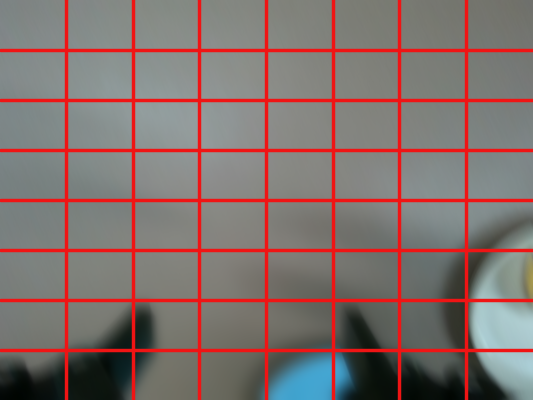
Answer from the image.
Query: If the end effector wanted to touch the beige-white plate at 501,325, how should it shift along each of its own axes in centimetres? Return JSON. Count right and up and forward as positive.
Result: {"right_cm": 26.9, "up_cm": -9.0, "forward_cm": 18.6}
